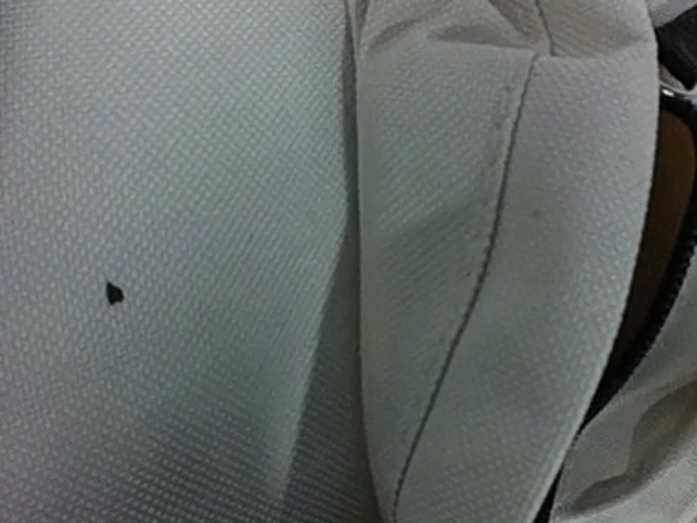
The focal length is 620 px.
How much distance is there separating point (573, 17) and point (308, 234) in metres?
0.047

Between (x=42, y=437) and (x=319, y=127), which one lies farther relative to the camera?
(x=319, y=127)

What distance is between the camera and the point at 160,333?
7.4cm

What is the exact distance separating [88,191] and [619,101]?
0.064 meters

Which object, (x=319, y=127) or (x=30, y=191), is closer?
(x=30, y=191)

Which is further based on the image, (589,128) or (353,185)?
(353,185)

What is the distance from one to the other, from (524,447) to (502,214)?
0.091 ft

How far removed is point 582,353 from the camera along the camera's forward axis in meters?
0.066

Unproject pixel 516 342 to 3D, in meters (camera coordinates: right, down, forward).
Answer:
(0.020, 0.010, 0.071)

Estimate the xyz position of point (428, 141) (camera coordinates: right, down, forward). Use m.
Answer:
(0.010, -0.016, 0.079)

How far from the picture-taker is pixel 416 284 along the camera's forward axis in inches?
3.21

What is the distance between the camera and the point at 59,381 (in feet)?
0.218

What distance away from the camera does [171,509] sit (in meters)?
0.073

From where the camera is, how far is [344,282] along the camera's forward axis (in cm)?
8.9

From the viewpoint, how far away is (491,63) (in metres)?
0.075

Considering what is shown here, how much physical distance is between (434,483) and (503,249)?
0.103 ft

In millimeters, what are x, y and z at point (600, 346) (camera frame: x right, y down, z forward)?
(29, 10, 66)

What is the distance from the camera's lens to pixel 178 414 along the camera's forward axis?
0.075 meters

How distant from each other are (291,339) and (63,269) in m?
0.032

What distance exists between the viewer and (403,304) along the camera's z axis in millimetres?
83

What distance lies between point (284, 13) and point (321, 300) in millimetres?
40
